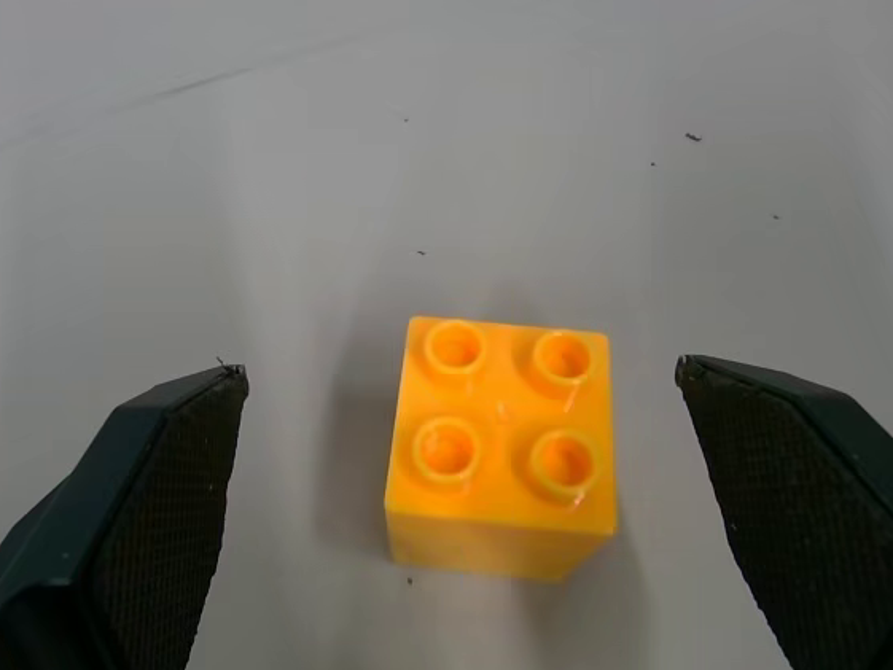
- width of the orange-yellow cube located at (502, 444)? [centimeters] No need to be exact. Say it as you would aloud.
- Three centimetres
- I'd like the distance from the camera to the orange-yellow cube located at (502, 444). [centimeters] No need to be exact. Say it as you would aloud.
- Nine centimetres
